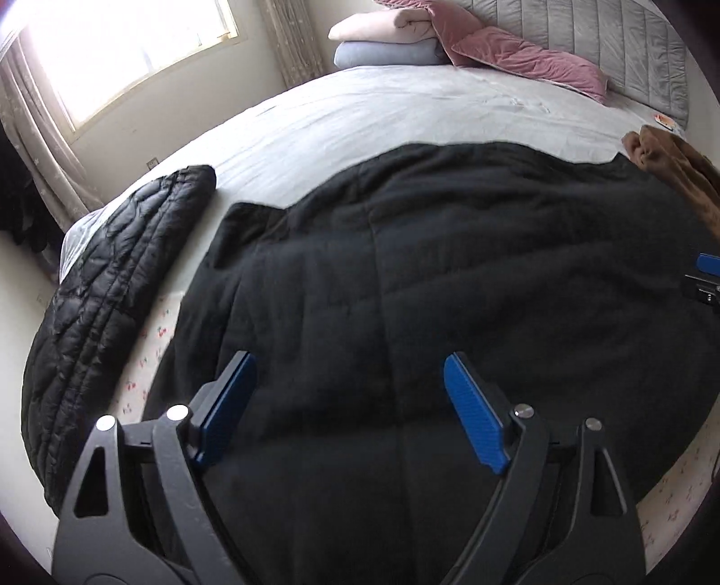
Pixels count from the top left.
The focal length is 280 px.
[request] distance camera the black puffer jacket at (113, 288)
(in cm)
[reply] 25.2 cm
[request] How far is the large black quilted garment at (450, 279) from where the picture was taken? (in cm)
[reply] 14.7 cm
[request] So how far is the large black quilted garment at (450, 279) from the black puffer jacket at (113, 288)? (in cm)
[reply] 36.6 cm
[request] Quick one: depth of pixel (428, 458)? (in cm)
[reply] 10.8 cm
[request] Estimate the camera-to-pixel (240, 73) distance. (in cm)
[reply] 148.4 cm
